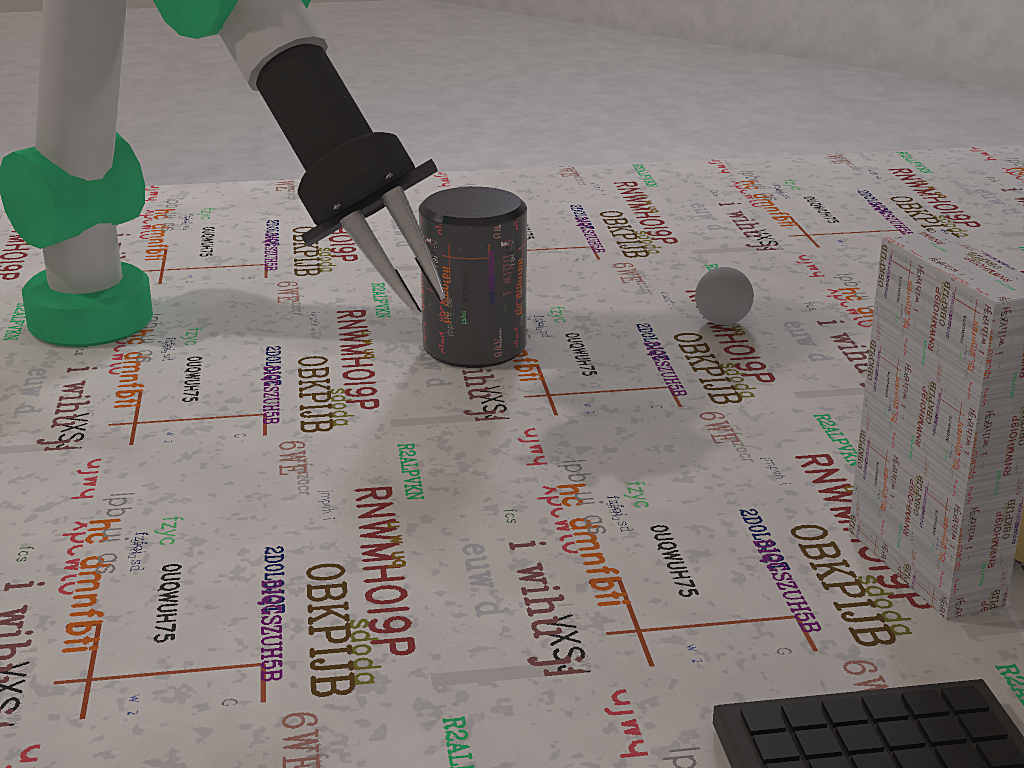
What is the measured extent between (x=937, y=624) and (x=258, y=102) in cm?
350.0

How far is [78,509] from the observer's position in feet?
2.803

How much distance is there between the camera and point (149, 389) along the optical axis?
3.267 feet

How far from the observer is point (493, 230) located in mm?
980

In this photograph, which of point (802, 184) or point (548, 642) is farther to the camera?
point (802, 184)

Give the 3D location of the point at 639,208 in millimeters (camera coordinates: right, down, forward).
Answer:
(115, -158, 1326)

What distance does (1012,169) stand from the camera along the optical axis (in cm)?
142.6

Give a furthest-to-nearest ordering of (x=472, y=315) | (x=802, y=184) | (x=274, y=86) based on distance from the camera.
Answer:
(x=802, y=184) → (x=472, y=315) → (x=274, y=86)

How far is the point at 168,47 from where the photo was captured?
459.1 centimetres

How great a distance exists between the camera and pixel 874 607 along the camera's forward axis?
76.4 cm

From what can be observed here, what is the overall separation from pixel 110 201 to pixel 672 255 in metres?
0.454

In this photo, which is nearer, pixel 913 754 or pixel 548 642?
pixel 913 754

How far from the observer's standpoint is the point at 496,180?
1398mm

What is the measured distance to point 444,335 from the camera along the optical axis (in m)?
1.016

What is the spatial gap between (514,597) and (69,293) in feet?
1.516

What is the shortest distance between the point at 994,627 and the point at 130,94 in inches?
145.81

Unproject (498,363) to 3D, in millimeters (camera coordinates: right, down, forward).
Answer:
(-9, -14, 1026)
